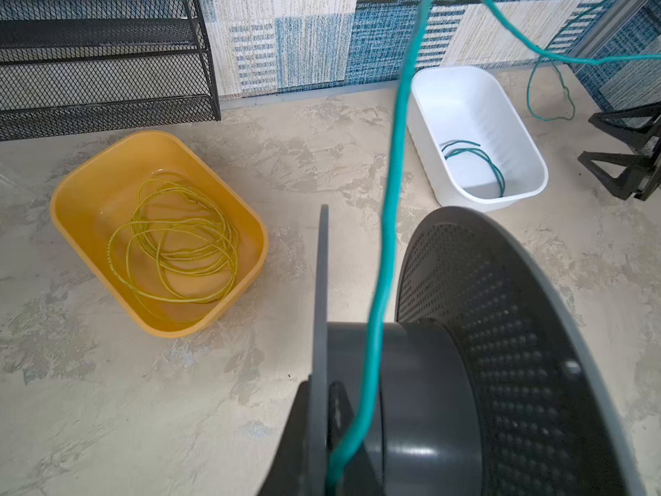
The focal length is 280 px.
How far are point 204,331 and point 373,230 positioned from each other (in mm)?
266

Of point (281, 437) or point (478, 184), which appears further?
point (478, 184)

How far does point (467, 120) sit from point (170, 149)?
509 mm

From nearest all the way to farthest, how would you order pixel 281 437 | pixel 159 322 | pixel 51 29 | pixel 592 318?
1. pixel 281 437
2. pixel 159 322
3. pixel 51 29
4. pixel 592 318

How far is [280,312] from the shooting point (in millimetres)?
365

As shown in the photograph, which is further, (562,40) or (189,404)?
(562,40)

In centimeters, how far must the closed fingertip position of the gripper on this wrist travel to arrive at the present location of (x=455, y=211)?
9.1

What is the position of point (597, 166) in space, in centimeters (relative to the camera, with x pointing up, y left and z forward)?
(12.3, -42.9, 45.3)

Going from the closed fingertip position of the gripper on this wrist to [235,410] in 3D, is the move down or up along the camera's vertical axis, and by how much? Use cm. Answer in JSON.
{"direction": "down", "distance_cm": 12.7}

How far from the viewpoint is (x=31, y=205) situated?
37.1 centimetres

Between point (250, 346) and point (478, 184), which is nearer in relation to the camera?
point (250, 346)

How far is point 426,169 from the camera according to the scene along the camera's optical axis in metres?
0.457

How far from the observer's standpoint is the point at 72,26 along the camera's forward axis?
0.331 meters

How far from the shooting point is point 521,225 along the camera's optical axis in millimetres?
463

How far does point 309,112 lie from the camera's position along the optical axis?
0.485 meters

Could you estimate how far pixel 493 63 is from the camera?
2.006 feet

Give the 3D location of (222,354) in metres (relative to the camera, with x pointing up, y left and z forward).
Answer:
(-0.121, 0.133, 0.341)

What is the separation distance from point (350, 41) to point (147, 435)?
603 millimetres

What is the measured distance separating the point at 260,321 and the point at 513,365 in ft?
1.032

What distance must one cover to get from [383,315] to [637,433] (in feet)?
1.727

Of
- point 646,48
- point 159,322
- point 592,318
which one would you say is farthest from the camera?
point 646,48

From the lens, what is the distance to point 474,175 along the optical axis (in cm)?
48.1

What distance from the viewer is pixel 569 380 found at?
69 millimetres

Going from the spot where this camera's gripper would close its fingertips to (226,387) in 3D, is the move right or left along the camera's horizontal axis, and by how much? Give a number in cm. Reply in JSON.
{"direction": "left", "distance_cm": 12.0}

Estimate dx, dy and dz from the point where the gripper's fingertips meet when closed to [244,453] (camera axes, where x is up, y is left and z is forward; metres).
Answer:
(-0.164, 0.093, 0.216)

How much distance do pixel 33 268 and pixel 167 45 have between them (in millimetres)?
327

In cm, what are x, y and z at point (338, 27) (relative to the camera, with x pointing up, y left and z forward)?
(34.0, -1.3, 44.9)
